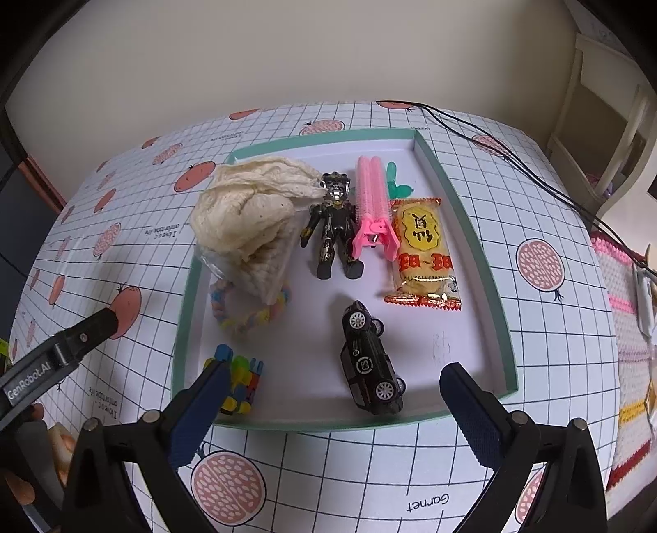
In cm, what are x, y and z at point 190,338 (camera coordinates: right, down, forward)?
(-11.2, 3.8, 17.4)

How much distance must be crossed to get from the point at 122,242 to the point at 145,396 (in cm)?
23.4

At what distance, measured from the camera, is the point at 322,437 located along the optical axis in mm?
149

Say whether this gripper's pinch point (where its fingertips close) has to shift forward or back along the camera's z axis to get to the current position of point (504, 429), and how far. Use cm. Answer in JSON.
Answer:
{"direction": "back", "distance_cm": 7.3}

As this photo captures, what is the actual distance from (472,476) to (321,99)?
591mm

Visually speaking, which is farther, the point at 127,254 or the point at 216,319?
the point at 127,254

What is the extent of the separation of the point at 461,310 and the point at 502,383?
0.07m

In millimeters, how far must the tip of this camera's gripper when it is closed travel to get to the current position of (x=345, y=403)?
49

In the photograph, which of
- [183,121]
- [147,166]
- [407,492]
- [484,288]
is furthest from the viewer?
[183,121]

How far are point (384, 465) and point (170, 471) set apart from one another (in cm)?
14.0

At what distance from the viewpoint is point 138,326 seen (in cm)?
20.2

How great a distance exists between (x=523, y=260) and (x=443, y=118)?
28.7 cm

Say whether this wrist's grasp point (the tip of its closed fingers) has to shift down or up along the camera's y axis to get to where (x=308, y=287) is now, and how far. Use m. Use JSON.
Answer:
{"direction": "up", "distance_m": 0.038}

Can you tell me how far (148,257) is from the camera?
243mm

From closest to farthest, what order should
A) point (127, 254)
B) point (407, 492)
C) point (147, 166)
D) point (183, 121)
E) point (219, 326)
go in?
point (407, 492) < point (219, 326) < point (127, 254) < point (147, 166) < point (183, 121)

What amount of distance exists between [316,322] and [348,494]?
0.421 ft

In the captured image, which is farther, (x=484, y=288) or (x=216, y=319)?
(x=216, y=319)

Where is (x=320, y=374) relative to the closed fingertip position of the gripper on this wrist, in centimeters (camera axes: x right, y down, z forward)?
(-1.0, 2.2, 3.8)

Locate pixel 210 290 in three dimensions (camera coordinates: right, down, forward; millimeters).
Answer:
(-101, 1, 191)

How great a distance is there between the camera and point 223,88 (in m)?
0.37

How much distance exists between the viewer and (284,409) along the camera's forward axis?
0.16 m

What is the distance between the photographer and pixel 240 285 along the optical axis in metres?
0.18

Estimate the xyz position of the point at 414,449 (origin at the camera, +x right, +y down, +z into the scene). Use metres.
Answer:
(0.055, 0.107, 0.138)

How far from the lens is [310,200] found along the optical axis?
18.9 cm

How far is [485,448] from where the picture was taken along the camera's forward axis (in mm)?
62

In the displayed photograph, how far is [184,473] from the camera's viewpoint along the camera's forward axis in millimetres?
137

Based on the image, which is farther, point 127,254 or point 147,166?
point 147,166
